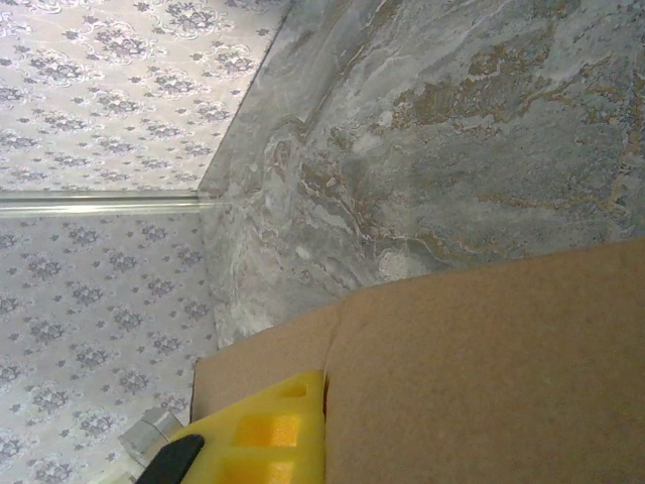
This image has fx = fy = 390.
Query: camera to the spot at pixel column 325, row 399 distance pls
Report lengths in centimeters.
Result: The camera is 7.7cm from the spot at pixel column 325, row 399.
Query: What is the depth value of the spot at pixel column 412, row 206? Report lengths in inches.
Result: 11.2in or so.
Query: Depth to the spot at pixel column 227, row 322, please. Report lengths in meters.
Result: About 0.723m from the camera.
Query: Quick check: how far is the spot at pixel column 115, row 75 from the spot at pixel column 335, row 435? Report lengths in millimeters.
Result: Looks like 542mm.
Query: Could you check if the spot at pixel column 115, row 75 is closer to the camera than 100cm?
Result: yep
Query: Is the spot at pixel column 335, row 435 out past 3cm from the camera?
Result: yep
